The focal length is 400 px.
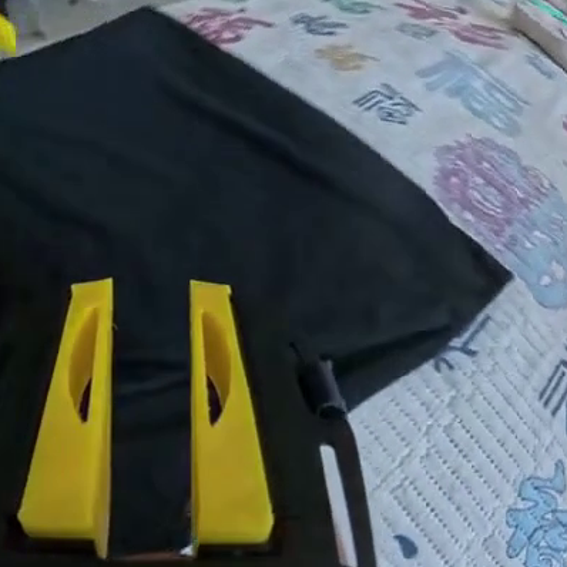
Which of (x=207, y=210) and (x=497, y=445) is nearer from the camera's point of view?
(x=497, y=445)

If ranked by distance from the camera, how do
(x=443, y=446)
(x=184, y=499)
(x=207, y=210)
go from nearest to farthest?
(x=184, y=499)
(x=443, y=446)
(x=207, y=210)

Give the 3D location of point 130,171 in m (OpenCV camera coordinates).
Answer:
(-0.127, -0.098, 0.316)

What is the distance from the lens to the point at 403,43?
51.4 cm

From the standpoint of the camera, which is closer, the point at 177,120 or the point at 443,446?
the point at 443,446

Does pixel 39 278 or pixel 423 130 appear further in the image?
pixel 423 130

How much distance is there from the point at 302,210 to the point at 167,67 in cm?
23.8

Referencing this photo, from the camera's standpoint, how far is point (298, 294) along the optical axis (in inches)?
11.22

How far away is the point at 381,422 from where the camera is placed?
0.254 m

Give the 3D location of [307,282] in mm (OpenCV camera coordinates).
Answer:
(17, -1, 291)

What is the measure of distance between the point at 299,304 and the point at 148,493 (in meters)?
0.158

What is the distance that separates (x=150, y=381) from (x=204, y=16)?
1.693ft

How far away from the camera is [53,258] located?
0.266 m

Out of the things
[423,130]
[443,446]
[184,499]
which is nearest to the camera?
[184,499]

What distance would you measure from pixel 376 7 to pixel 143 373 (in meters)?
0.689

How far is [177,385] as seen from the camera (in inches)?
9.39

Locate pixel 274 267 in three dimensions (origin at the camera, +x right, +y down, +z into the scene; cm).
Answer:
(-0.6, -1.2, 29.4)

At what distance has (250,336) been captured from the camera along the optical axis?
0.097 metres

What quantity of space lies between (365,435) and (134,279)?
18.9 cm

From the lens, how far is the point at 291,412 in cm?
8.1

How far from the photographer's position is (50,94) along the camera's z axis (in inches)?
13.53

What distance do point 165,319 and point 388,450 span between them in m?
0.170

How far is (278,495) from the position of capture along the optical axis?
6.5 centimetres
